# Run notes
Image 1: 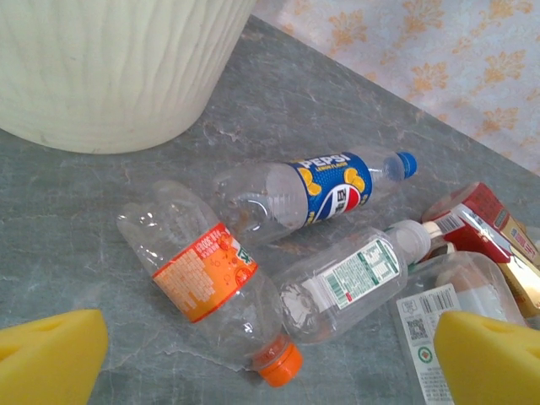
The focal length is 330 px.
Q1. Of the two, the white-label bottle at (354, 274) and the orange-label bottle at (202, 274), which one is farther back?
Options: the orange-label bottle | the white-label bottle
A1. the white-label bottle

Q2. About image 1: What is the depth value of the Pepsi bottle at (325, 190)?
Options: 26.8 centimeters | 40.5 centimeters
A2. 26.8 centimeters

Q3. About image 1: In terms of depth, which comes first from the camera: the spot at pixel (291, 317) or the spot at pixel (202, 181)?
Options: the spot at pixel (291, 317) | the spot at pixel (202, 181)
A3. the spot at pixel (291, 317)

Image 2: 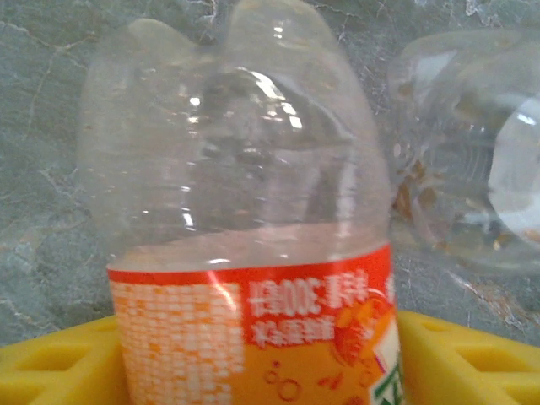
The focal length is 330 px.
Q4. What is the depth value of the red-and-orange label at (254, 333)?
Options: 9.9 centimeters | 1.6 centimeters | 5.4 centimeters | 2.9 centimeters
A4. 5.4 centimeters

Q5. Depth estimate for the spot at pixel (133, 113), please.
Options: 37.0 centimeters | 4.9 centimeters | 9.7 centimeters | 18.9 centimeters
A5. 9.7 centimeters

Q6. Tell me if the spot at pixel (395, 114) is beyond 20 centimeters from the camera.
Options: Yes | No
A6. No

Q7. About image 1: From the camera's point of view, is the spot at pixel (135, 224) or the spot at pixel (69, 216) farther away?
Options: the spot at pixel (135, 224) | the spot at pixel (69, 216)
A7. the spot at pixel (69, 216)

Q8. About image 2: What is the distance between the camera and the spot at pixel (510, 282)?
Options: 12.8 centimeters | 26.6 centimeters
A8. 12.8 centimeters

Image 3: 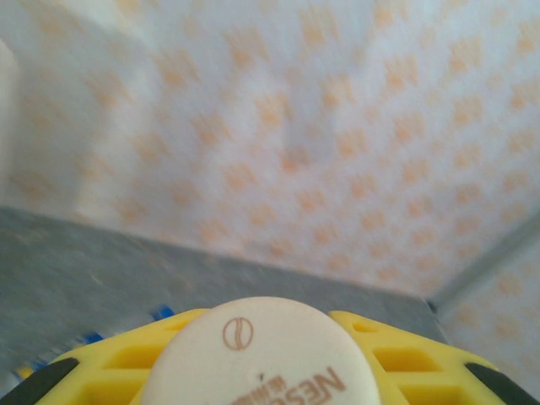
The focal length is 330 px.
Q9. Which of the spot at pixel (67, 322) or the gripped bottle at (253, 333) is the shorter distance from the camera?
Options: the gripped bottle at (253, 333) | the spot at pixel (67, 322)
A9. the gripped bottle at (253, 333)

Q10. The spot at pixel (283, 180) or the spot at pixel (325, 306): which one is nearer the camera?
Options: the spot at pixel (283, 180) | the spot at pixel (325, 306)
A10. the spot at pixel (283, 180)

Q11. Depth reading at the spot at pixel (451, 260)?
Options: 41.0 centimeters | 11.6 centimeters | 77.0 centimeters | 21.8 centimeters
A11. 77.0 centimeters

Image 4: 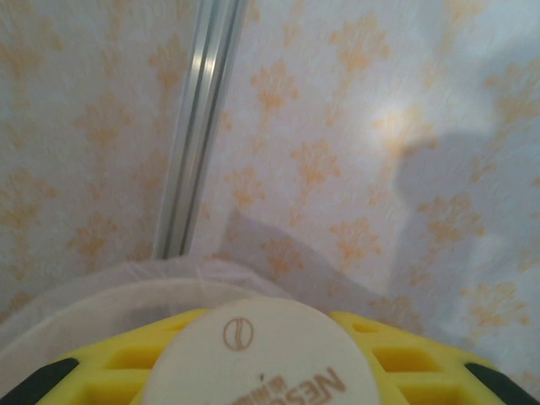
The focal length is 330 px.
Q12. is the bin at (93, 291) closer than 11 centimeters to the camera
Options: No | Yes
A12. No

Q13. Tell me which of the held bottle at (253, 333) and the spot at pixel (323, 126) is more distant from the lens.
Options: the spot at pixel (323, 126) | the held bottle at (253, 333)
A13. the spot at pixel (323, 126)

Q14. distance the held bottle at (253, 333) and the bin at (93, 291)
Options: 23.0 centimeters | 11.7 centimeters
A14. 23.0 centimeters

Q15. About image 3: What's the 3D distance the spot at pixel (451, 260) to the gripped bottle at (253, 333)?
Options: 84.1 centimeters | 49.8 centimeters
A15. 84.1 centimeters

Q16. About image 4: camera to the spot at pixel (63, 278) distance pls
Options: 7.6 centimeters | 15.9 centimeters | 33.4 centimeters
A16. 33.4 centimeters

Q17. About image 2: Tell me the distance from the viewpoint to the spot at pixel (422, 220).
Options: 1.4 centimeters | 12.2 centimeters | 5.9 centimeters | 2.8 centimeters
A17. 12.2 centimeters

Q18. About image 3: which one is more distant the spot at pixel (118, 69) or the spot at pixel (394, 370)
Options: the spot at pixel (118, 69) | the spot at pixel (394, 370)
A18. the spot at pixel (118, 69)

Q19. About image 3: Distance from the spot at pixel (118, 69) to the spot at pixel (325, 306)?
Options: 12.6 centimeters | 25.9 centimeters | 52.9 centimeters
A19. 52.9 centimeters

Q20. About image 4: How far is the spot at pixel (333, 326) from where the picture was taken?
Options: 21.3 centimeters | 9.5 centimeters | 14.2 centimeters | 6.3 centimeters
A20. 6.3 centimeters

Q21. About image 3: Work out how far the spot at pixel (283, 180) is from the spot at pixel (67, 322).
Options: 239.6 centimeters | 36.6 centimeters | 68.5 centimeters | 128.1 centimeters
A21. 36.6 centimeters

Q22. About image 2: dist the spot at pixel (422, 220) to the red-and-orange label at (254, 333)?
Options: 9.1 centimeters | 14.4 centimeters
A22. 9.1 centimeters

